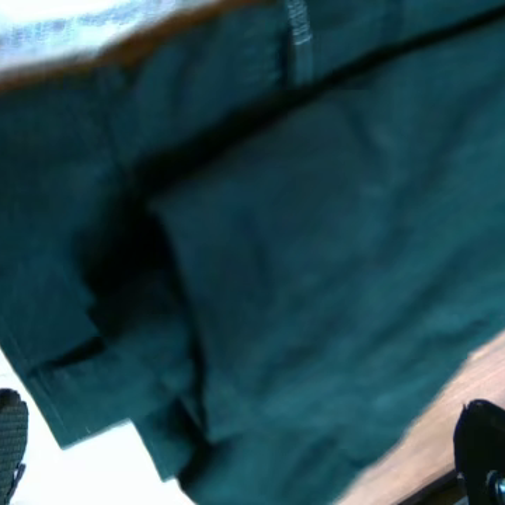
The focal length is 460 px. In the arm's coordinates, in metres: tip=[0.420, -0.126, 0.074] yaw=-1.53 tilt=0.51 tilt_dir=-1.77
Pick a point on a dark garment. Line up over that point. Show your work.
Dark garment: pixel (145, 222)
Where the gripper would land: (132, 245)
Error right in the picture ≈ 0.005 m
Error up in the picture ≈ 0.007 m
Picture right, in the arm's axes = (cos(yaw), sin(yaw)) = (cos(-1.53), sin(-1.53)) = (0.041, -0.999)
Picture up, in the arm's axes = (-sin(yaw), cos(yaw)) = (0.999, 0.041)
Move = error right × picture right + error up × picture up = 0.005 × (0.041, -0.999) + 0.007 × (0.999, 0.041) = (0.007, -0.005) m
Target = tip + move = (0.420, -0.126) + (0.007, -0.005) = (0.427, -0.131) m
Length of the move = √(0.007² + (-0.005)²) = 0.009 m
Lined up already (within 0.02 m)? 0.009 < 0.02, so yes
